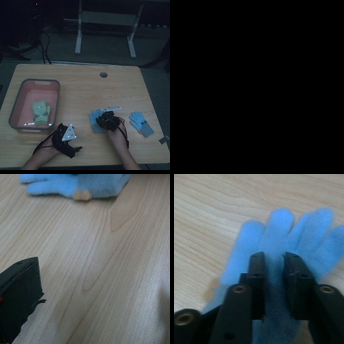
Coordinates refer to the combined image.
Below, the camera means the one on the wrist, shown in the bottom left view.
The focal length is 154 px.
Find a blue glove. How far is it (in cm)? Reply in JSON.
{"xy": [79, 185], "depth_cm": 15.0}
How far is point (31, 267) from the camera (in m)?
0.075
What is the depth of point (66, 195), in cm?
15.5
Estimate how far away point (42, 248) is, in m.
0.132
